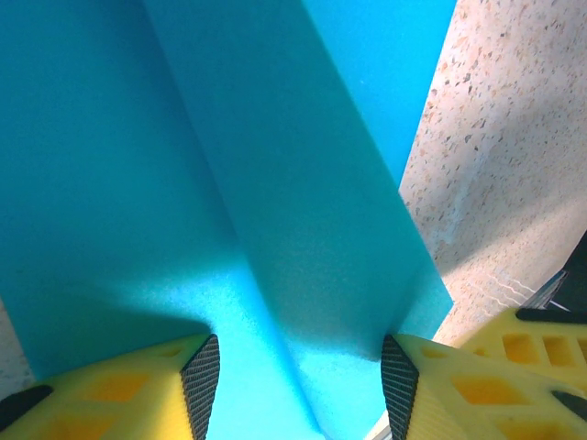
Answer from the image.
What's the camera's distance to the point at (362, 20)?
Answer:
Around 74 mm
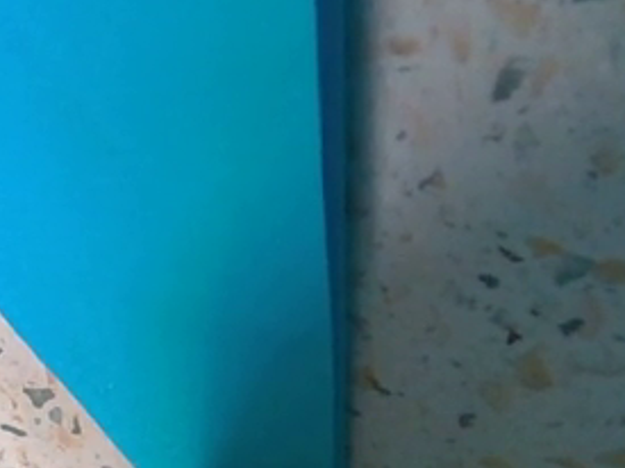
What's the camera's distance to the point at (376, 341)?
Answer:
Around 76 mm
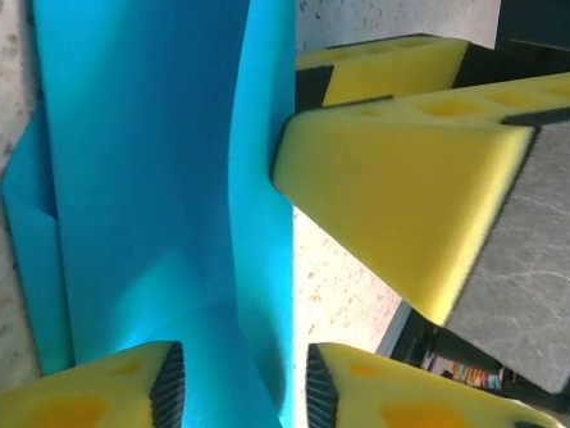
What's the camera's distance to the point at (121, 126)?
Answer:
Around 86 mm
